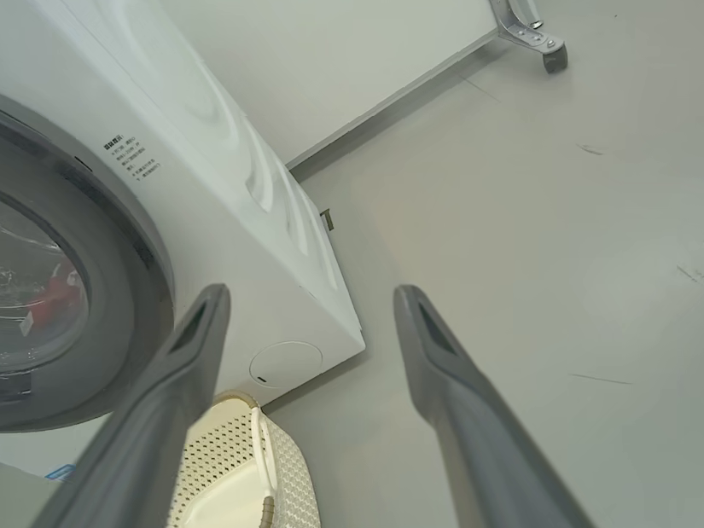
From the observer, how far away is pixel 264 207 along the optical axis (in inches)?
20.83

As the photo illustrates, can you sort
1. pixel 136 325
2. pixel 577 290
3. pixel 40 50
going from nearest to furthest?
pixel 40 50 < pixel 136 325 < pixel 577 290

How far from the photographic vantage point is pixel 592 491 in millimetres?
436

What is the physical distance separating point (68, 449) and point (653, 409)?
0.75 metres

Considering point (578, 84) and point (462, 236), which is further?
point (578, 84)

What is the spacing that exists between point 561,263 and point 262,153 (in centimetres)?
47.7

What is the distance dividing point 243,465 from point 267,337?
212 mm

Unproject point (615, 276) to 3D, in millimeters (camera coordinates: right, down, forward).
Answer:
(324, 16, 568)

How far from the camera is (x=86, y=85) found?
1.014ft

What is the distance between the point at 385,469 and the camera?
0.53 m

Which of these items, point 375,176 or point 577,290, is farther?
point 375,176

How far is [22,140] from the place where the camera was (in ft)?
0.95

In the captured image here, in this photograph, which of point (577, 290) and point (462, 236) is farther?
point (462, 236)

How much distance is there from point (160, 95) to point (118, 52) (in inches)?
2.12

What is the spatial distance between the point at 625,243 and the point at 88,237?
63.9 centimetres

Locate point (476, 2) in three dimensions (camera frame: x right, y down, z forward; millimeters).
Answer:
(257, -545, 902)

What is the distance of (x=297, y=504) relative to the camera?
46.4 cm

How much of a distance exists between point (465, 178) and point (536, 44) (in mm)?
323

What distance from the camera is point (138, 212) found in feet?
1.20

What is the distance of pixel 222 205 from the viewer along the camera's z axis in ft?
1.35

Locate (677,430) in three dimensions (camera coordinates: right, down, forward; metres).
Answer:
(0.312, 0.160, 0.442)

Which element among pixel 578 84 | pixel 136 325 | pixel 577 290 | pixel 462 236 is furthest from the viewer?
pixel 578 84

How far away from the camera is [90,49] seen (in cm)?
30.8
